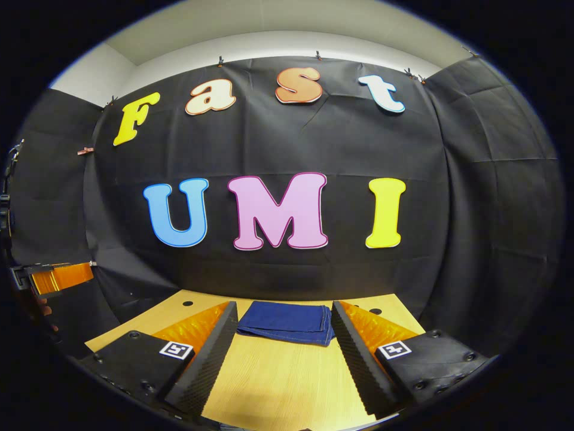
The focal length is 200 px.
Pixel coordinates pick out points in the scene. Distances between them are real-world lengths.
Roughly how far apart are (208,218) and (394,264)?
0.824 meters

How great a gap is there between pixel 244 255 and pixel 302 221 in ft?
0.923

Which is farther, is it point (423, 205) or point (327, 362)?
point (423, 205)

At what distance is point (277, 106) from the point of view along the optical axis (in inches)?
26.35

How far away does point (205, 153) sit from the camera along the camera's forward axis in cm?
70.3

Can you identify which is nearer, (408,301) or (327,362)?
(327,362)

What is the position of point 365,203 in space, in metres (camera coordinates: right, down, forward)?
(0.307, -0.055, 0.702)

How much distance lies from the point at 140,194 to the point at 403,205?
118.7cm

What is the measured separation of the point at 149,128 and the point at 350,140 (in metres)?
0.950

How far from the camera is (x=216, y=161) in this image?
2.316 feet

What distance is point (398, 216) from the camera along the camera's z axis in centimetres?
70.1

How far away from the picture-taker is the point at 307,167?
695 millimetres

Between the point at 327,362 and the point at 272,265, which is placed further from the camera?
the point at 272,265

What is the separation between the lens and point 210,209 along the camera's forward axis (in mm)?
727

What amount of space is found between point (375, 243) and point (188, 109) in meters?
1.064

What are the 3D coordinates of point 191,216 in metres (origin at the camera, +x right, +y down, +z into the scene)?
(-0.400, 0.002, 0.730)

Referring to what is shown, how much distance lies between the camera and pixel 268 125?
0.675 meters

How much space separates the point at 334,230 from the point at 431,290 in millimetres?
704

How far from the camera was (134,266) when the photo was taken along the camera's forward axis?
0.756m

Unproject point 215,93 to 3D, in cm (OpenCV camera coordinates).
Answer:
(-31.8, -63.9, 66.3)

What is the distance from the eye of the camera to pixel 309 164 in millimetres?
693
